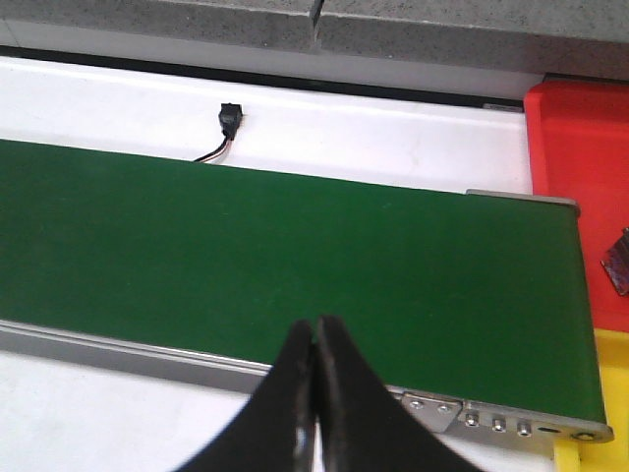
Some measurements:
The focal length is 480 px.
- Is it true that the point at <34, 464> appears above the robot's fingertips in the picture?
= no
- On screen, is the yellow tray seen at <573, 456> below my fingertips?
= yes
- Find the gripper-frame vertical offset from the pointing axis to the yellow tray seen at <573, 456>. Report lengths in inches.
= down by 6.3
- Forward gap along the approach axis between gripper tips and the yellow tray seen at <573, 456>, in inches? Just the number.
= 5.0
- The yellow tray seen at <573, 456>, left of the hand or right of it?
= right
